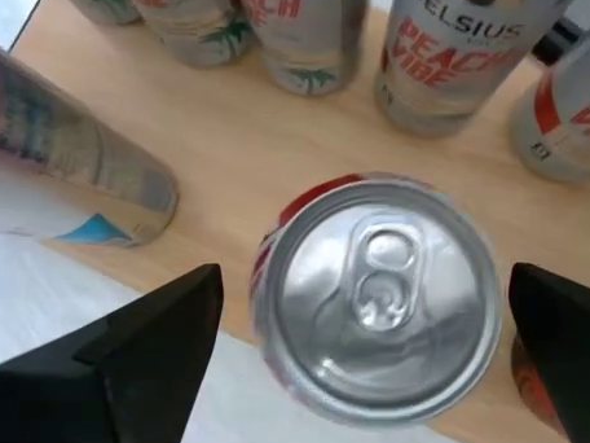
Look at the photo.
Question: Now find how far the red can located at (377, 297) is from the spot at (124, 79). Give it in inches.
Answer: About 8.1 inches

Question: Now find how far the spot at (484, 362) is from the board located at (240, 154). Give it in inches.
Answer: About 6.6 inches

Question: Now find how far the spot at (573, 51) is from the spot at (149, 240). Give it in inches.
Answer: About 8.2 inches

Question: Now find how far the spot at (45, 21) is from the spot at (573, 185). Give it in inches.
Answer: About 11.9 inches

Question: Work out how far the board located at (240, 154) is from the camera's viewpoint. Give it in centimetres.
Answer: About 22.6 centimetres

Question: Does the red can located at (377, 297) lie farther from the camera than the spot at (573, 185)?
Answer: No

